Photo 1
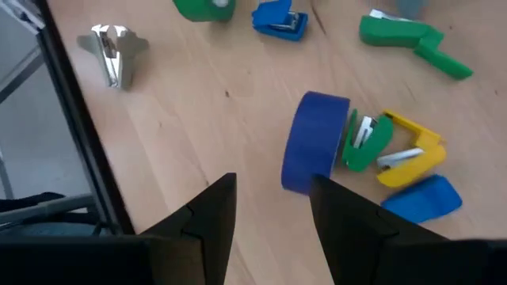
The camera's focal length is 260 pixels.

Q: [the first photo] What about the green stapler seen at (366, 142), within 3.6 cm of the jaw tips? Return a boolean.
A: false
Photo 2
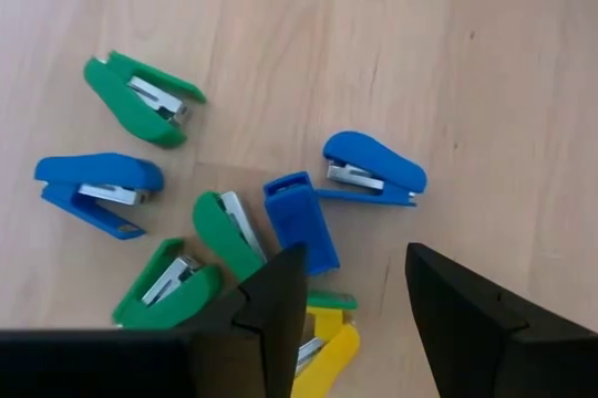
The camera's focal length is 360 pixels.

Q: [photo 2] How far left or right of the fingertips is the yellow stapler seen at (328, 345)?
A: left 1.0 cm
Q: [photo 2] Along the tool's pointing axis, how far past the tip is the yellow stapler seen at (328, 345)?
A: 0.6 cm
